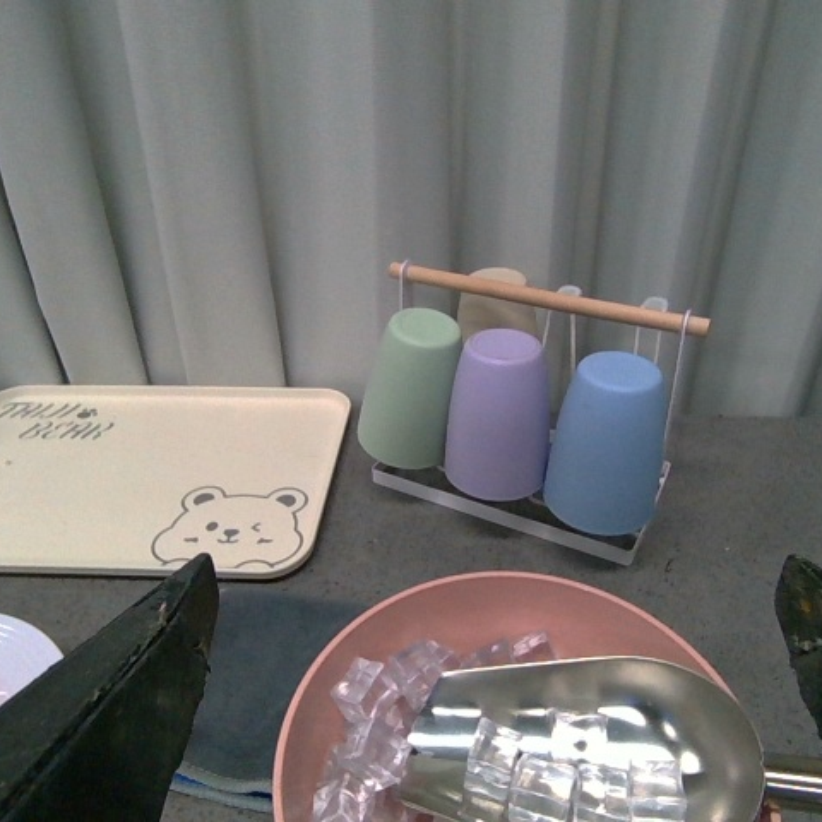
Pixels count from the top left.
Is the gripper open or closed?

It is open

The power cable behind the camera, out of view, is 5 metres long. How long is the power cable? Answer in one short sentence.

The power cable is 5 metres long.

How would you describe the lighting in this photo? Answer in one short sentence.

The scene is evenly lit, with bright reflections on the shiny metal.

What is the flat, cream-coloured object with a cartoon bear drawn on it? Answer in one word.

Tray

what correction lines the end effector up with the pink bowl at pixel (377, 643)? horizontal and vertical
[m] Return JSON. Count right and down as positive.

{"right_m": -0.033, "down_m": 0.197}

How much more forward travel do the fingers need to be level with the pink bowl at pixel (377, 643), in m? Return JSON.

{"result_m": 0.162}

